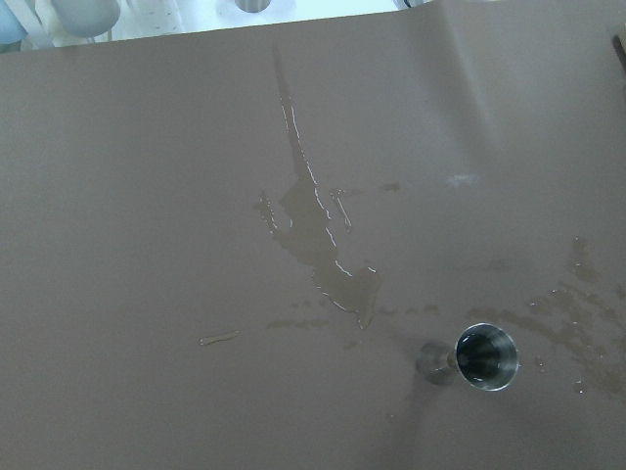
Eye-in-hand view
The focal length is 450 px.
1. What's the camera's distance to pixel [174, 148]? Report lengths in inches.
19.6 inches
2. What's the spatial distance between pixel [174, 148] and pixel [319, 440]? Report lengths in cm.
33.4 centimetres
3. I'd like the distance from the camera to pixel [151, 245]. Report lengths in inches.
18.3 inches
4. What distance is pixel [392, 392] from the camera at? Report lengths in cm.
43.0 centimetres
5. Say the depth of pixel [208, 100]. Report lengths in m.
0.518 metres
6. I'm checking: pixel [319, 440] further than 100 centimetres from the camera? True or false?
false
